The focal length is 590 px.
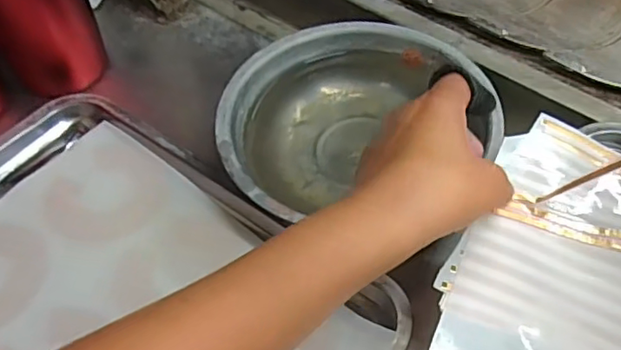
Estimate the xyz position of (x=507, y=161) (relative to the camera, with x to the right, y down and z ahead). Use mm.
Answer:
(134, -10, 384)

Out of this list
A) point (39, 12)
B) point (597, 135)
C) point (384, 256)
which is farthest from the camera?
point (39, 12)

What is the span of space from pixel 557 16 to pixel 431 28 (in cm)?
12.6

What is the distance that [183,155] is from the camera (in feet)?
1.525

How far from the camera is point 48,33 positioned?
0.506 meters

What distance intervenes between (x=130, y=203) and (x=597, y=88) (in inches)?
14.91

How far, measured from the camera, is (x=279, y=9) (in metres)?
0.609

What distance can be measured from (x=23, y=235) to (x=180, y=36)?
237 mm

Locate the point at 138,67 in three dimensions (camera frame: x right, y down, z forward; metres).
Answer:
(-0.159, -0.103, 0.591)

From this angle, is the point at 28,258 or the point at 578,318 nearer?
the point at 578,318

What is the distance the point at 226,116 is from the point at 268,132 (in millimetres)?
39

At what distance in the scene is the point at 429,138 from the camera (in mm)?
287

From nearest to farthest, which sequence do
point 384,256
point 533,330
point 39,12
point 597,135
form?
1. point 384,256
2. point 533,330
3. point 597,135
4. point 39,12

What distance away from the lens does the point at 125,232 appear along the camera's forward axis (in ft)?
1.453

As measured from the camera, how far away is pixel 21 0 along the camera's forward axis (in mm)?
484

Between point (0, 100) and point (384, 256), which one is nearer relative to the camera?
point (384, 256)

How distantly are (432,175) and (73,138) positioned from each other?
33.2 cm

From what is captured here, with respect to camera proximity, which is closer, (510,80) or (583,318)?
(583,318)

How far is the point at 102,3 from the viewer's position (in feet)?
2.011

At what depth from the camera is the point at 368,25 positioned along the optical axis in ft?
1.605

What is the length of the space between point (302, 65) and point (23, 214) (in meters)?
0.232

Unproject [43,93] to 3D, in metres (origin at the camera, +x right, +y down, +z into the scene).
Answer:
(-0.223, -0.070, 0.541)

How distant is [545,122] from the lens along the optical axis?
15.48 inches
